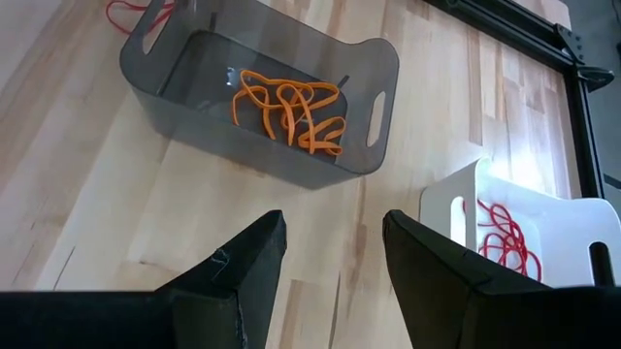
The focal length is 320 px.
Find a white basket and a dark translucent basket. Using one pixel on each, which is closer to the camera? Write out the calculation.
White basket: at (564, 224), depth ≈ 36.4 cm
Dark translucent basket: at (225, 37), depth ≈ 31.7 cm
Depths: 31.7 < 36.4
Closer: dark translucent basket
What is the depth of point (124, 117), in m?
0.263
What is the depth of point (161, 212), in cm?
25.1
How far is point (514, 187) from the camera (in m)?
0.330
